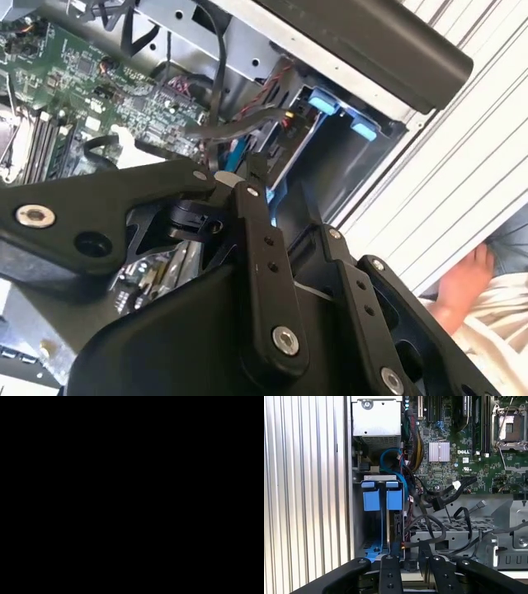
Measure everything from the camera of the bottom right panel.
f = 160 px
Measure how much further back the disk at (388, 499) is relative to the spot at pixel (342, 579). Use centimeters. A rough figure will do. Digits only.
13
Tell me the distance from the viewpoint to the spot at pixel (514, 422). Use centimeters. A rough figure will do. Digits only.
35
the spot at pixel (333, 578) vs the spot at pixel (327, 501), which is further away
spot at pixel (327, 501)
